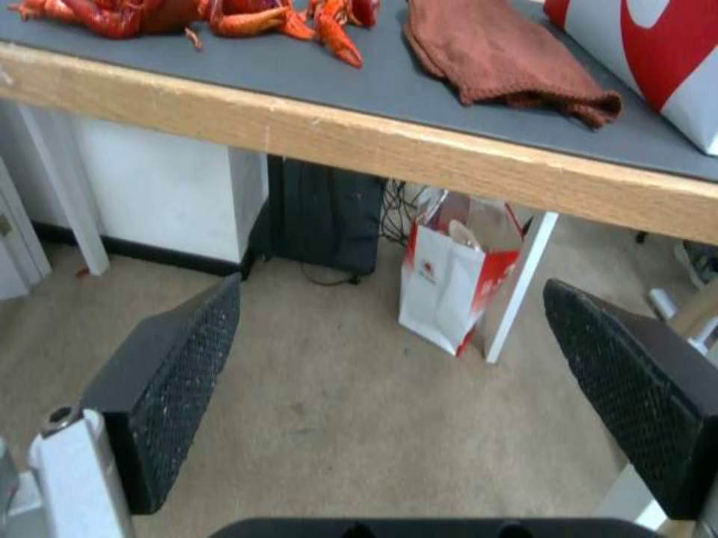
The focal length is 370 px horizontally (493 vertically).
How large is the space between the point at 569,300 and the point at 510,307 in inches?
39.35

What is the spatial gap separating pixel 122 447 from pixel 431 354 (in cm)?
111.3

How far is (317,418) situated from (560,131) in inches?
34.92

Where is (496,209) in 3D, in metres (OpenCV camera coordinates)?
(0.435, -0.157, 1.155)

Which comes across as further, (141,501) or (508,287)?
(508,287)

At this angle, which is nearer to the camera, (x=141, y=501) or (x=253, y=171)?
(x=141, y=501)

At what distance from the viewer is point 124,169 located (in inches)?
41.78

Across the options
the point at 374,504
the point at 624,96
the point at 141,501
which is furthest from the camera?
the point at 374,504

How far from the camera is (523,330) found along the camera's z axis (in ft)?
3.952

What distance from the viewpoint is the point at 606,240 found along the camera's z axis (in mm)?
1592

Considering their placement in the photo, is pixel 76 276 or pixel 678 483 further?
pixel 76 276

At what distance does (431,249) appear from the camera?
3.340 ft

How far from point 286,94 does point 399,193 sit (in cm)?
139.1

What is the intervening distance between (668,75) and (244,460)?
94.2 centimetres

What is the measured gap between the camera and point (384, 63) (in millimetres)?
264

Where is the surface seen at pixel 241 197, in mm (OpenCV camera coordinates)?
(-364, -180, 1124)

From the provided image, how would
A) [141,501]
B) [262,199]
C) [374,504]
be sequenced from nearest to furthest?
[141,501], [374,504], [262,199]

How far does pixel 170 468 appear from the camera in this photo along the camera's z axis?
76mm

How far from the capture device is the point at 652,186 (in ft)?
0.640

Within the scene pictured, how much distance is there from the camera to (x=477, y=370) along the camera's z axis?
43.73 inches

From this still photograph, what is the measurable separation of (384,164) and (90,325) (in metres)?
1.183

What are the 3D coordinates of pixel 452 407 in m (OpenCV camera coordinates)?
(0.266, 0.282, 1.039)

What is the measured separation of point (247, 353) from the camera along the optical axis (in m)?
1.087
